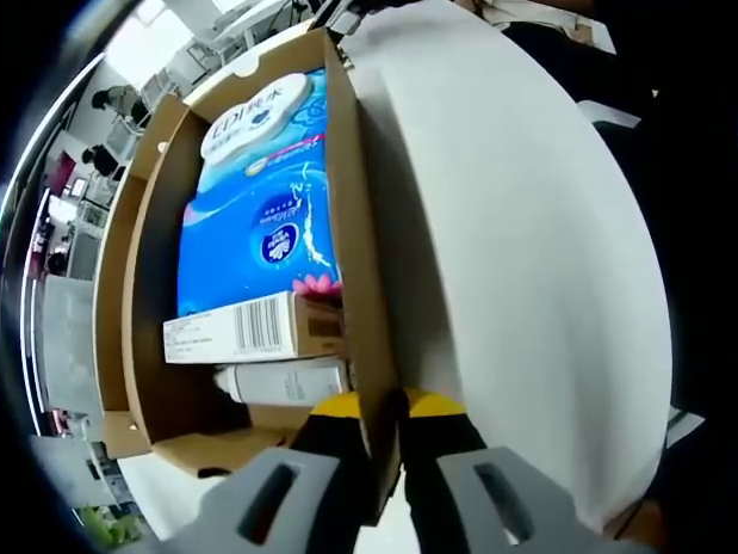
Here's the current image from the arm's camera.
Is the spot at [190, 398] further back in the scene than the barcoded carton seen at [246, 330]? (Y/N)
Y.
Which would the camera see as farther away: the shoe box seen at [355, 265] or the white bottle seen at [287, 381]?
The white bottle.
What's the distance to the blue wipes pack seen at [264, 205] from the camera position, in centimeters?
~12.5 centimeters.
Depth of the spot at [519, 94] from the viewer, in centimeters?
~16.1 centimeters.
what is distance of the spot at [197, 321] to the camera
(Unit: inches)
~4.6 inches.
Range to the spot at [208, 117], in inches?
~6.9 inches.
